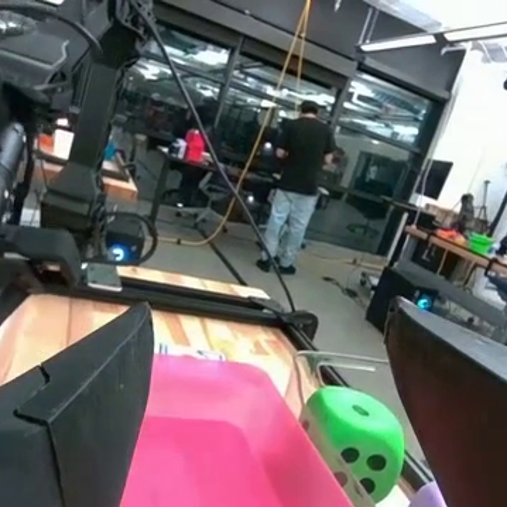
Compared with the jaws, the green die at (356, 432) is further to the right in the image.
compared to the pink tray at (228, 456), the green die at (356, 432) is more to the right in this shot.
